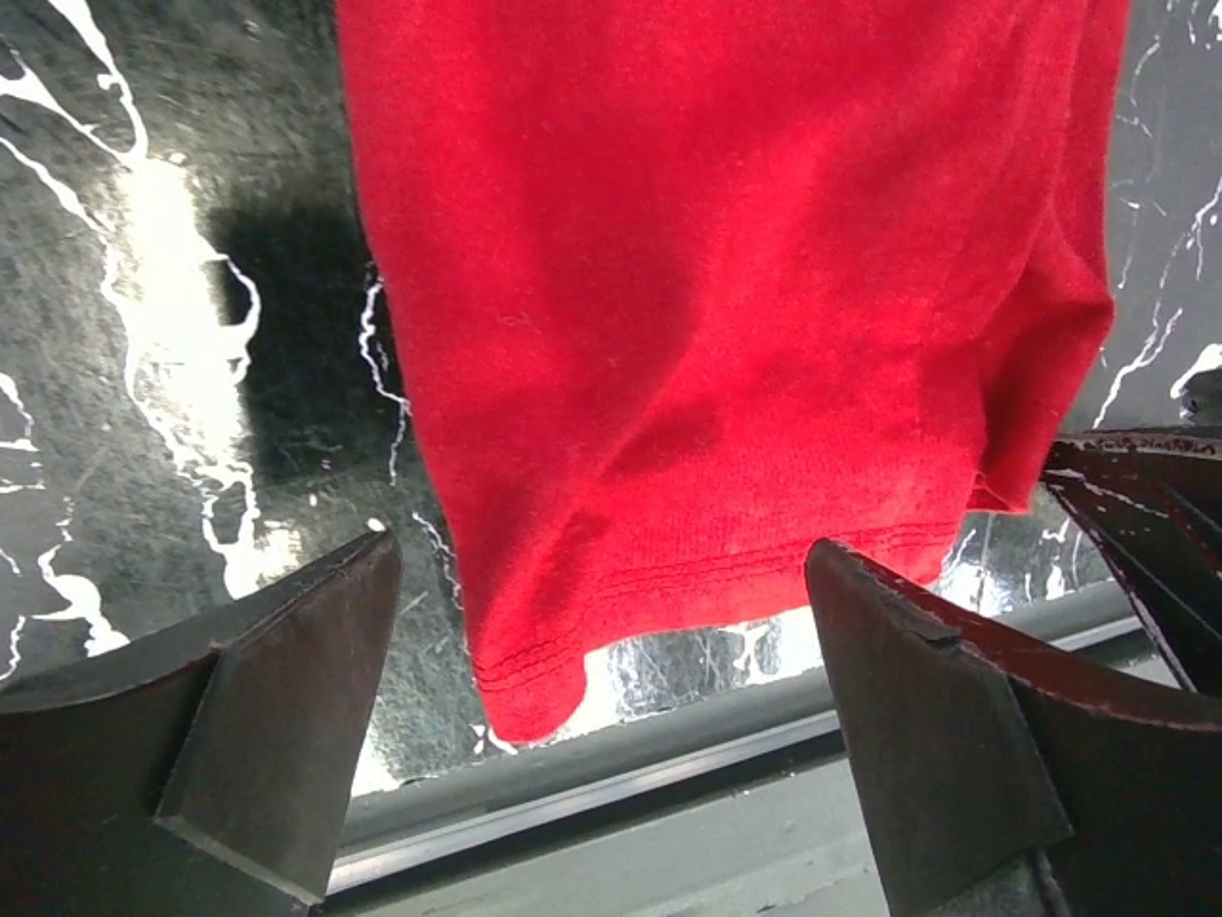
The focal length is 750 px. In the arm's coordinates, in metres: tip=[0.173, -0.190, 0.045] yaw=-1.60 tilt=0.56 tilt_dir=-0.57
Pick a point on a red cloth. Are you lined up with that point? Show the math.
Red cloth: pixel (745, 276)
Spot straight below the gripper: (579, 520)
Offset right in the picture ≈ 0.035 m
Offset up in the picture ≈ 0.052 m
Picture right, in the arm's axes = (cos(yaw), sin(yaw)) = (cos(-1.60), sin(-1.60)) = (-0.029, -1.000)
Picture up, in the arm's axes = (-sin(yaw), cos(yaw)) = (1.000, -0.029)
Move = offset right × picture right + offset up × picture up = 0.035 × (-0.029, -1.000) + 0.052 × (1.000, -0.029) = (0.051, -0.037) m
Goal = tip + move = (0.173, -0.190) + (0.051, -0.037) = (0.224, -0.227) m
Length of the move = √(0.051² + (-0.037)²) = 0.063 m
Lined up (within 0.02 m)? 0.063 ≥ 0.02, so no
